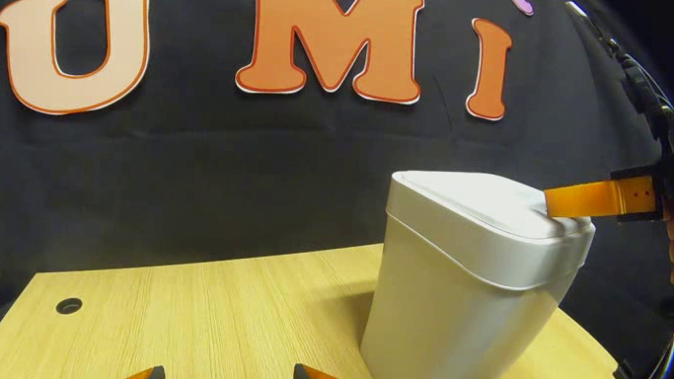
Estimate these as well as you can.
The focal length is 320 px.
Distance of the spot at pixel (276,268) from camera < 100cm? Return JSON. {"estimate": true}
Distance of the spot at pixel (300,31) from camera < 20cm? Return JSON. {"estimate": false}
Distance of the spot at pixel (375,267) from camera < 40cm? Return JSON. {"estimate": false}
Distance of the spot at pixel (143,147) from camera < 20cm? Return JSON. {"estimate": false}
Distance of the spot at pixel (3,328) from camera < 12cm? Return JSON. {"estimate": false}
